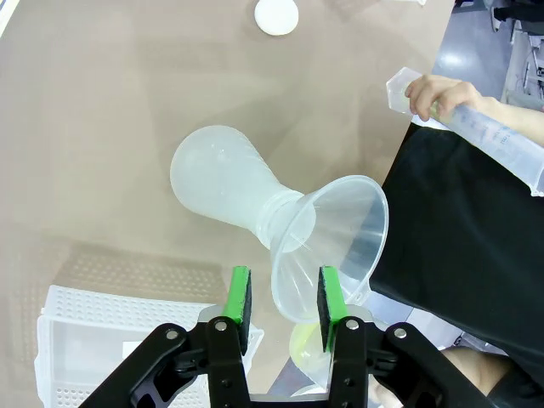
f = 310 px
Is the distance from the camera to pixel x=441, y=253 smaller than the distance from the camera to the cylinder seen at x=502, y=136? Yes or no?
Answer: No.
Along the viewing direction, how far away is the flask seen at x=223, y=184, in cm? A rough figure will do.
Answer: The camera is 26 centimetres from the flask seen at x=223, y=184.
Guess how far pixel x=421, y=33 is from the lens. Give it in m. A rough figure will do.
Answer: It's 0.45 metres away.
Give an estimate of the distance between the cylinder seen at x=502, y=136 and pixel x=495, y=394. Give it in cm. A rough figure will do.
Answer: roughly 42 centimetres
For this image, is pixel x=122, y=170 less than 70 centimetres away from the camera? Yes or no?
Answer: Yes.
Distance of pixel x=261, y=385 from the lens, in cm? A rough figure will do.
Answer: That's 57 centimetres.
